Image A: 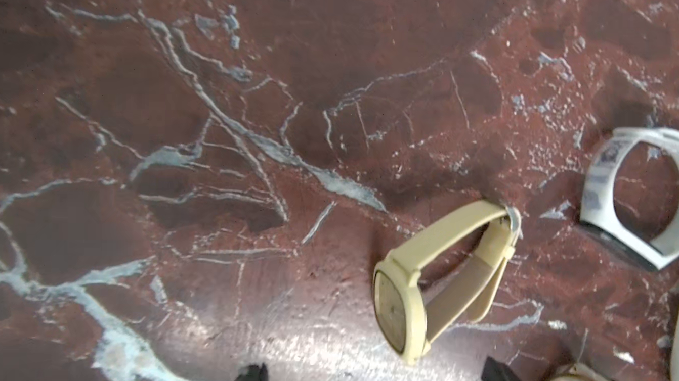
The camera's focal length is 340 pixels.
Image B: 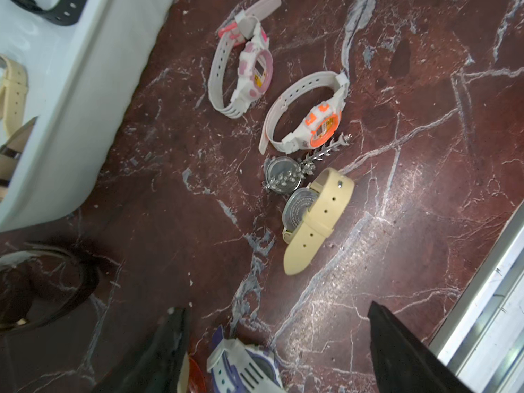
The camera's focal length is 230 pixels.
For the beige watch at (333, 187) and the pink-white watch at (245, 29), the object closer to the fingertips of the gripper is the beige watch.
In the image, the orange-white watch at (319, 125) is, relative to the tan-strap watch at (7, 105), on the right.
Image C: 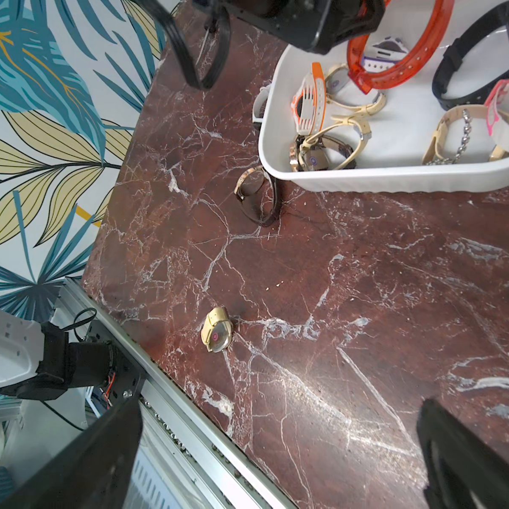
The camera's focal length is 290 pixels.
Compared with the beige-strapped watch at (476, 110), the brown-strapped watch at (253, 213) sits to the left in the photo.
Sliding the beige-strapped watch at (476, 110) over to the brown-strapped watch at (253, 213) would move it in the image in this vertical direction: down.
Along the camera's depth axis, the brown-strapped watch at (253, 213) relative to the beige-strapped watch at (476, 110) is farther.
